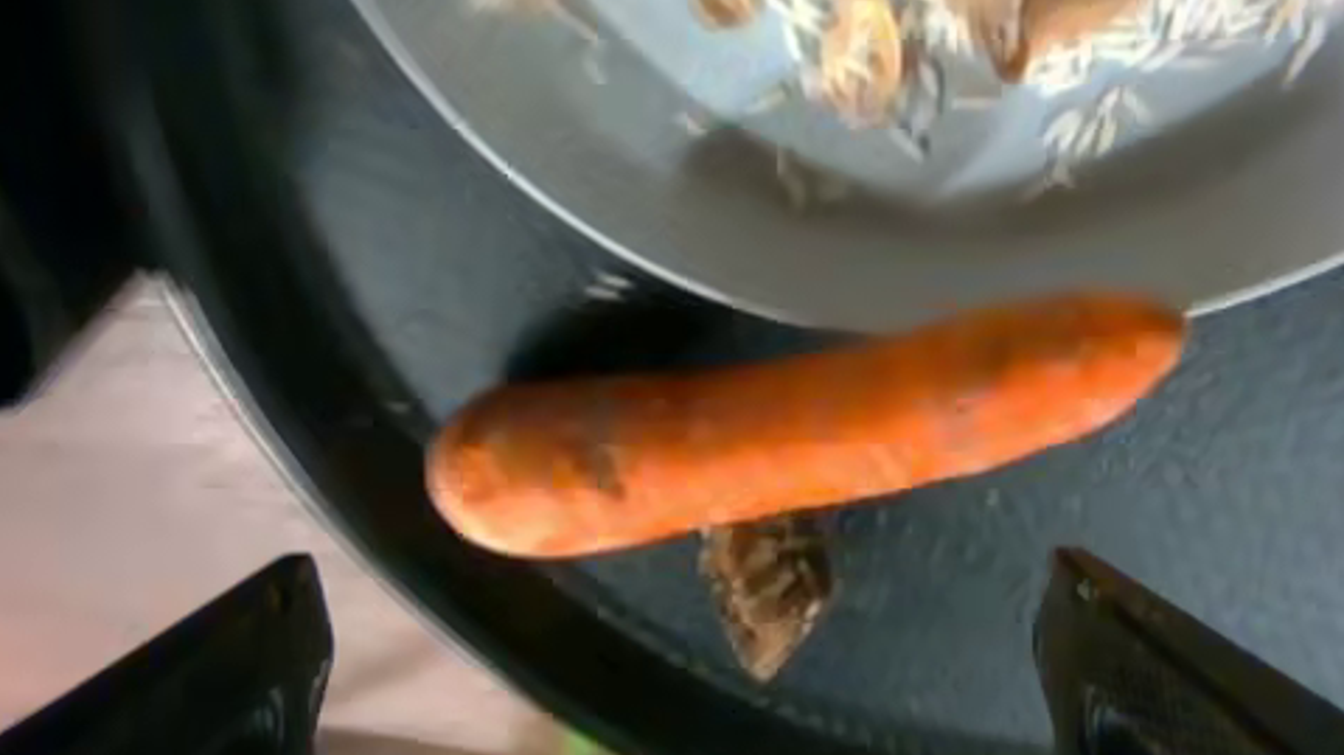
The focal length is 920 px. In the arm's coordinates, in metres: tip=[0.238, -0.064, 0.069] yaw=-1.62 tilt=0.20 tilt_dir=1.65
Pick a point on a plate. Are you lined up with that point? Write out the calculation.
Plate: at (778, 209)
Going straight down, the gripper lands at: (767, 279)
Gap right in the picture ≈ 0.002 m
Gap up in the picture ≈ 0.010 m
Picture right, in the arm's axes = (cos(yaw), sin(yaw)) = (cos(-1.62), sin(-1.62)) = (-0.049, -0.999)
Picture up, in the arm's axes = (-sin(yaw), cos(yaw)) = (0.999, -0.049)
Move = gap right · picture right + gap up · picture up = 0.002 · (-0.049, -0.999) + 0.010 · (0.999, -0.049) = (0.010, -0.002) m
New position = tip + move = (0.238, -0.064) + (0.010, -0.002) = (0.248, -0.066) m
Length of the move = √(0.010² + (-0.002)²) = 0.010 m
Lined up (within 0.02 m)? 0.010 < 0.02, so yes
